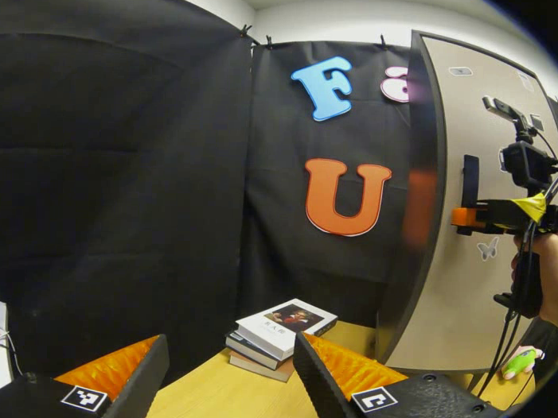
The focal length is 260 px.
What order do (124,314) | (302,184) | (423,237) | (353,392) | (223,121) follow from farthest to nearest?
1. (302,184)
2. (223,121)
3. (124,314)
4. (423,237)
5. (353,392)

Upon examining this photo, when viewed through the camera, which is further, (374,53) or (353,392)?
(374,53)

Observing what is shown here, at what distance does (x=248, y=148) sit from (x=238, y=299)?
741 mm

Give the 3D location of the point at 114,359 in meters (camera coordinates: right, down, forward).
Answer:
(-0.077, 0.083, 0.083)

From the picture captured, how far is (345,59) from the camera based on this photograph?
94.4 centimetres

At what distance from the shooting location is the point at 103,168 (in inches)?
20.66

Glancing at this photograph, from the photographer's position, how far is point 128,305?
2.027ft

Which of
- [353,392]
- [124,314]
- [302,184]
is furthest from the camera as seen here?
[302,184]

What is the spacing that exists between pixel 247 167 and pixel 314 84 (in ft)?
1.73

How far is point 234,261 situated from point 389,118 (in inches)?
36.54

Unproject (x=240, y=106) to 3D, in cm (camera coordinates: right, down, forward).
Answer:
(-13.2, -45.3, 90.1)

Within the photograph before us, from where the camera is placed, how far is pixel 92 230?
20.39 inches

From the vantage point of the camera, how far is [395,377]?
0.08m

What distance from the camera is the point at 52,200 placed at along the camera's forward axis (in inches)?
16.30

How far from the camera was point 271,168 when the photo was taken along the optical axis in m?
1.06

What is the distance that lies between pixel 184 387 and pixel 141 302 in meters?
0.36

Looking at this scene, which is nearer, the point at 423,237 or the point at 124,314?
the point at 423,237

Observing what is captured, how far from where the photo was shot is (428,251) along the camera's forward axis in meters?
0.39

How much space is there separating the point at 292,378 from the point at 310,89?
3.903ft

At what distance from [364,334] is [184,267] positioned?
68.5cm

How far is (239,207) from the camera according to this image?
0.97 m

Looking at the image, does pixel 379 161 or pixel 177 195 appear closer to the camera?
pixel 177 195

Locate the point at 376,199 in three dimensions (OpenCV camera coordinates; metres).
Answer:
(0.383, -0.045, 0.942)
